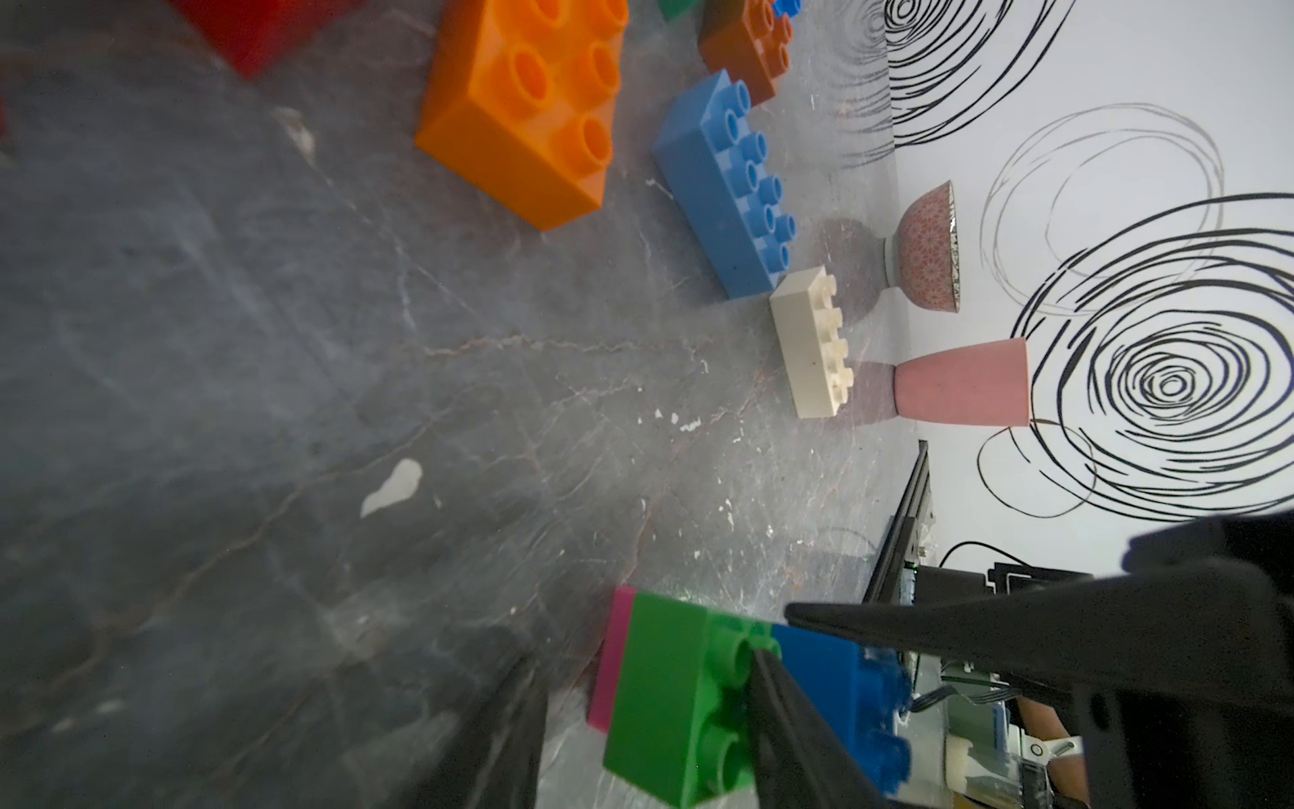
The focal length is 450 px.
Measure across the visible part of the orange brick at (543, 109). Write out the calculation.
Actual size: about 3.8 cm
Edges: (424, 96), (613, 118)
Apparent size = sqrt((613 - 424)^2 + (118 - 96)^2) = 190 px
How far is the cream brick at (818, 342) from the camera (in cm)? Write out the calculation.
Actual size: about 3.3 cm
Edges: (781, 351), (844, 337)
Apparent size = sqrt((844 - 781)^2 + (351 - 337)^2) = 65 px
Distance = focal length * actual size / apparent size = 450 * 3.3 / 65 = 22.8 cm
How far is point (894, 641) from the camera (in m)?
0.096
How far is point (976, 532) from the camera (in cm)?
62.4
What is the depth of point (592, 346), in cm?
11.9
